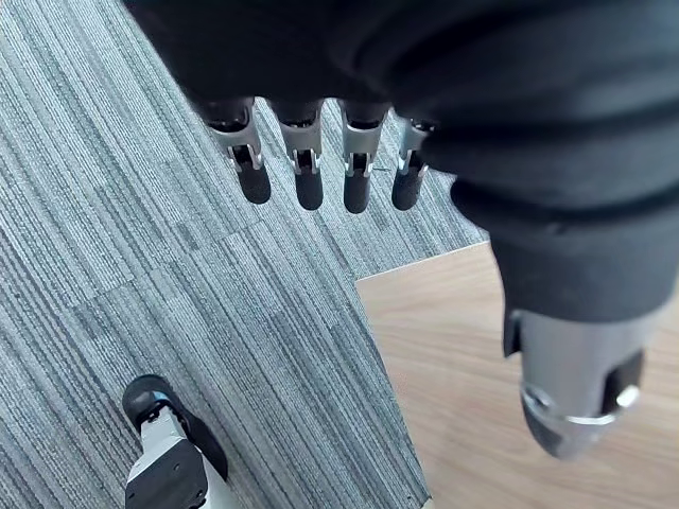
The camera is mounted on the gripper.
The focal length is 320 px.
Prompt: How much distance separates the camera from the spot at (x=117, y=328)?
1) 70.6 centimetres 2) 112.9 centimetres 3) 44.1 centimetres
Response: 3

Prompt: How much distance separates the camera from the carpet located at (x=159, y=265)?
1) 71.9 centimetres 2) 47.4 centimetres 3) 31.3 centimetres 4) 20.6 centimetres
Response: 2

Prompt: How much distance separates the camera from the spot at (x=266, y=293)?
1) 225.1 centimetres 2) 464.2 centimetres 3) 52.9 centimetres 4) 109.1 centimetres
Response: 3

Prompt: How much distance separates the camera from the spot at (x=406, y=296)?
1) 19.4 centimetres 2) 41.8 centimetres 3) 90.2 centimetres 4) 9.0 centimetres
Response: 2

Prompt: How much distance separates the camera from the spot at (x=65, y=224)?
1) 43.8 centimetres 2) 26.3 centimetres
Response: 1

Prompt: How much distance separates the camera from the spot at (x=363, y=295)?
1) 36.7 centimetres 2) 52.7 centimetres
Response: 2

